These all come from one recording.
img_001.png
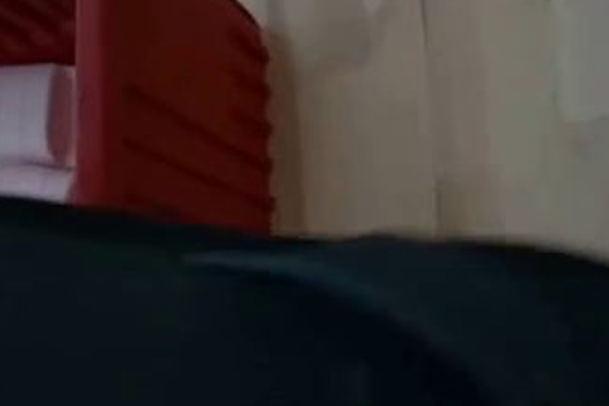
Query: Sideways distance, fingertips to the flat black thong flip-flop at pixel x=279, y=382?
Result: 0.044 m left.
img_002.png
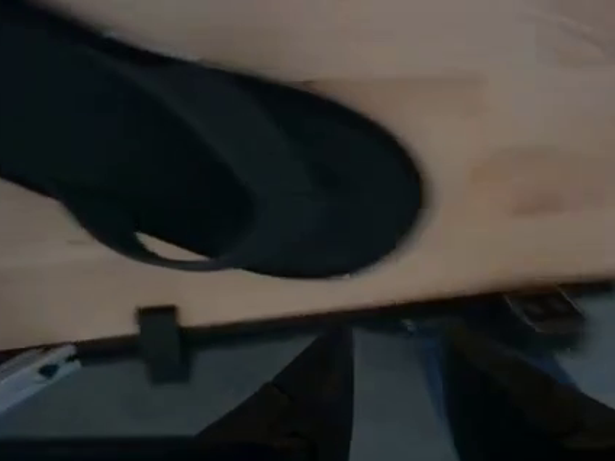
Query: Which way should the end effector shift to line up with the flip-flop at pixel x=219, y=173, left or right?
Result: Left.
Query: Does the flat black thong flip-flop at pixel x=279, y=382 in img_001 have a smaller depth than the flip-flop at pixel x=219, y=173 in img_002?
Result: Yes.
